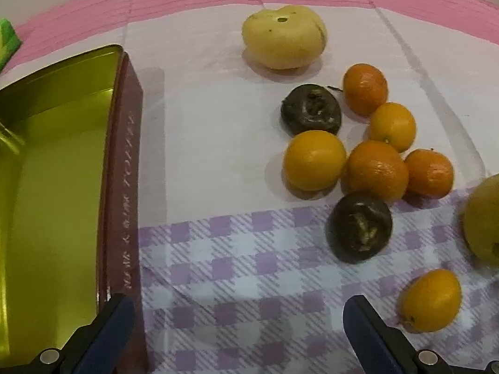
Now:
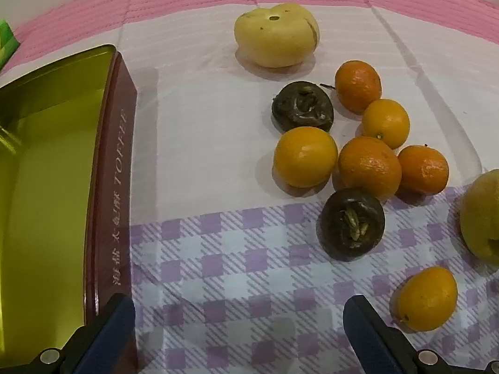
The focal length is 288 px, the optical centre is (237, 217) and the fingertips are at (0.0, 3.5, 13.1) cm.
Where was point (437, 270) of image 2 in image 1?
[442, 272]
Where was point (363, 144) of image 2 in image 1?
[372, 148]
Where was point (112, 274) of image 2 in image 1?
[123, 277]
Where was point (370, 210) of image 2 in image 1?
[378, 214]
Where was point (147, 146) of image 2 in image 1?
[155, 148]
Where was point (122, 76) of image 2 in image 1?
[130, 76]
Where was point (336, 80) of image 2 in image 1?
[343, 83]
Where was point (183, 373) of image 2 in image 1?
out of view
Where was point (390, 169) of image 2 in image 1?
[397, 173]
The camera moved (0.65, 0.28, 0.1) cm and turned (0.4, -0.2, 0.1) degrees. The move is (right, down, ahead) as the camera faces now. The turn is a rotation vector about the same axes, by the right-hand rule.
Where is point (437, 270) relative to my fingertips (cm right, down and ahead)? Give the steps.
Match in image 1: (442, 272)
Lens distortion: too large to triangulate
Depth by eye ≈ 13.8 cm
Right of the camera ≈ 11.8 cm
Down from the camera ≈ 3.1 cm
Offset = (right, down, depth) - fingertips = (11.8, 3.1, 13.8) - (0.0, 3.5, 13.1) = (11.8, -0.4, 0.7) cm
If I closed now, would that point be between the fingertips? no
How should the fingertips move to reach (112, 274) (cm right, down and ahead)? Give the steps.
Match in image 1: (123, 277)
Lens distortion: too large to triangulate
Depth by eye ≈ 14.1 cm
Right of the camera ≈ -6.7 cm
Down from the camera ≈ 3.0 cm
Offset = (right, down, depth) - fingertips = (-6.7, 3.0, 14.1) - (0.0, 3.5, 13.1) = (-6.7, -0.5, 1.0) cm
If I closed now, would that point be between the fingertips? no
